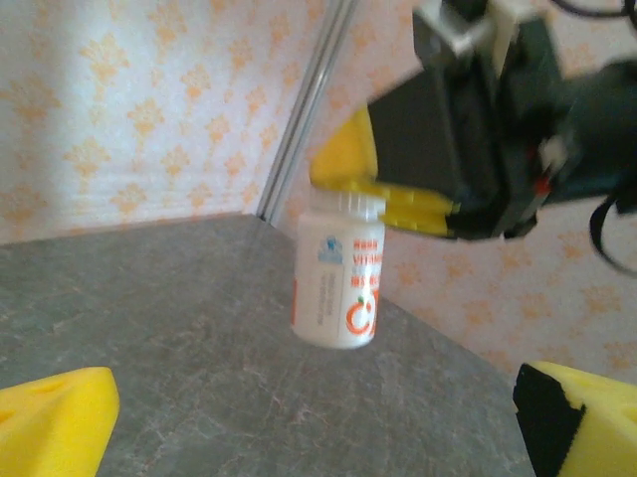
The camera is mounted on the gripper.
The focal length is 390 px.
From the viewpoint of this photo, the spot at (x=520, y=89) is 5 inches away.
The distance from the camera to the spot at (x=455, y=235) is 8 inches.
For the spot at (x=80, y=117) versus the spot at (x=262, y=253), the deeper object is the spot at (x=262, y=253).
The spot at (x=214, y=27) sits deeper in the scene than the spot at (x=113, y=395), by 18 inches.
